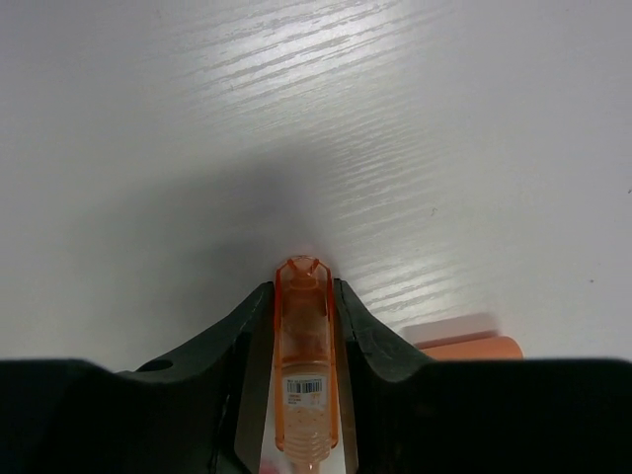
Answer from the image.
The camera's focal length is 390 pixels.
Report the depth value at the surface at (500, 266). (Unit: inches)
~6.3 in

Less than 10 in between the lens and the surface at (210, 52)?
Yep

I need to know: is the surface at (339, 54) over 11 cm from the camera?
Yep

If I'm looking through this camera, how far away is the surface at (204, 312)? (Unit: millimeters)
~152 mm

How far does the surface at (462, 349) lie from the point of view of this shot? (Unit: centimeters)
~15.4 cm

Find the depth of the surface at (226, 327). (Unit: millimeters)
~98 mm

